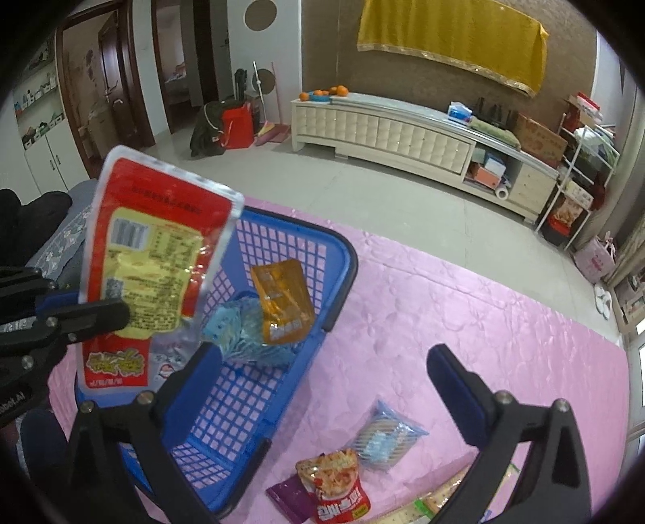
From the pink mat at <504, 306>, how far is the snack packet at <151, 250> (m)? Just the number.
0.424
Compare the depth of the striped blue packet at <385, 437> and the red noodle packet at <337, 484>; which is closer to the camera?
red noodle packet
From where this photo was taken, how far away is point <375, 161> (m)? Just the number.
1.341
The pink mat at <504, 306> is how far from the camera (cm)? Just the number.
30.6
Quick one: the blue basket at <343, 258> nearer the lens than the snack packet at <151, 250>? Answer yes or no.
No.
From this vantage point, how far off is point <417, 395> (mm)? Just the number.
238
